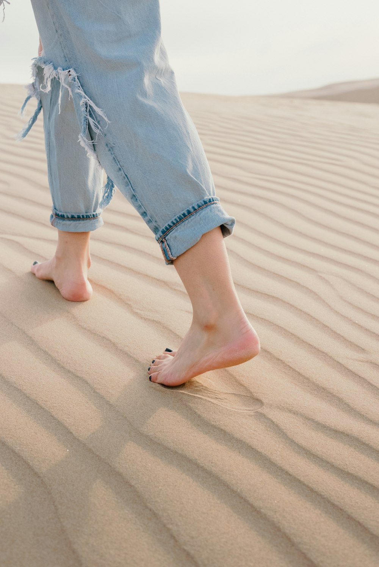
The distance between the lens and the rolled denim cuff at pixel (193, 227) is 1.56 m.
